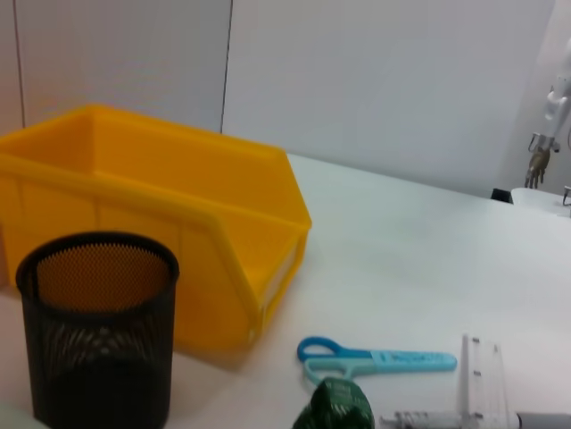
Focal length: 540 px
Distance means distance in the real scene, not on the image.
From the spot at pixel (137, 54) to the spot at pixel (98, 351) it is 35.6 centimeters.
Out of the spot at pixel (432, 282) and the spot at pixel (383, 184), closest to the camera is the spot at pixel (432, 282).
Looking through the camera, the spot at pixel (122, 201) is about 35.2 centimeters away.
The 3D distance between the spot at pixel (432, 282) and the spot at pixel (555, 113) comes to 183.5 centimeters.
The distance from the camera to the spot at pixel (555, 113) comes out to 206.7 centimeters.
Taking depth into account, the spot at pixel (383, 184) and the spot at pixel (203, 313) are 43.6 centimeters apart.
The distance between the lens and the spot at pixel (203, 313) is 37.5 centimeters.
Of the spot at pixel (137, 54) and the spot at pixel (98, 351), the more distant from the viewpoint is the spot at pixel (137, 54).
